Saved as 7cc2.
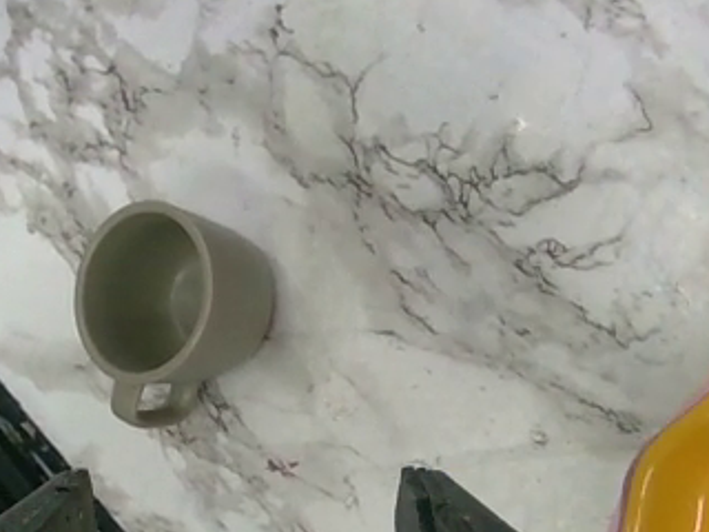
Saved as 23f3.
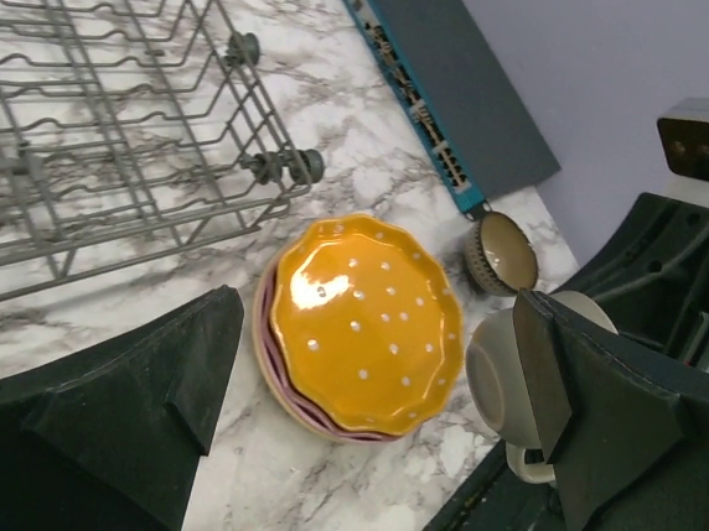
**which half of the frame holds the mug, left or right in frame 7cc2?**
left

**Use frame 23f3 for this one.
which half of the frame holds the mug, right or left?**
right

